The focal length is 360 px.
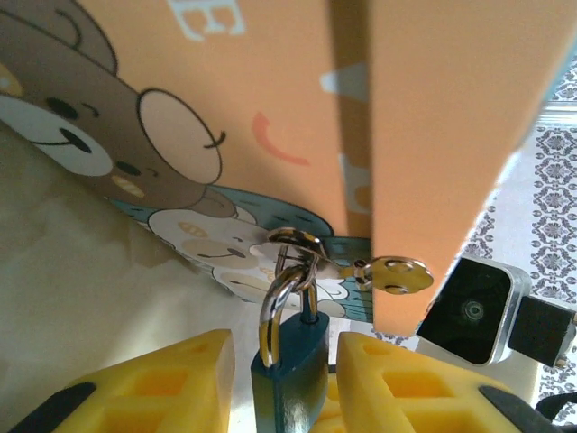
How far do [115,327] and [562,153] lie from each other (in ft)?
2.79

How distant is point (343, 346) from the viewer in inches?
3.28

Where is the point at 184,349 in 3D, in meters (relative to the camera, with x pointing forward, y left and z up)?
(0.078, 0.022, -0.029)

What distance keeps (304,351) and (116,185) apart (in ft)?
0.18

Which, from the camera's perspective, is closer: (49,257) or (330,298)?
(49,257)

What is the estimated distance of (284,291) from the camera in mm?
71

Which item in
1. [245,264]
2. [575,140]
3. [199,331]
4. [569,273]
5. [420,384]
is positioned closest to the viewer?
[420,384]

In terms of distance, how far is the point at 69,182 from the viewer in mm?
74

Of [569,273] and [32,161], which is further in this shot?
[569,273]

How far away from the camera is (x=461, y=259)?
0.15 metres

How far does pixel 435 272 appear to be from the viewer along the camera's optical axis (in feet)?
0.22

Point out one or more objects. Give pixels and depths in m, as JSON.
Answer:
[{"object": "spare key", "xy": [401, 273], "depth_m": 0.069}, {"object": "LOVE bear tin", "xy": [270, 90], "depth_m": 0.037}, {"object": "small blue padlock", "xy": [291, 380], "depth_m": 0.077}]

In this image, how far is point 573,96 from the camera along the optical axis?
662mm

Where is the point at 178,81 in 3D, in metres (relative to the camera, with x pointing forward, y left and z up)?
(0.039, 0.011, 0.015)

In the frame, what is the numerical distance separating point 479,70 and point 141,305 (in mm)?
97

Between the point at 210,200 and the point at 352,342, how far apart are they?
1.85 inches

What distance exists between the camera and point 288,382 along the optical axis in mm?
77

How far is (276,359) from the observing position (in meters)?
0.08
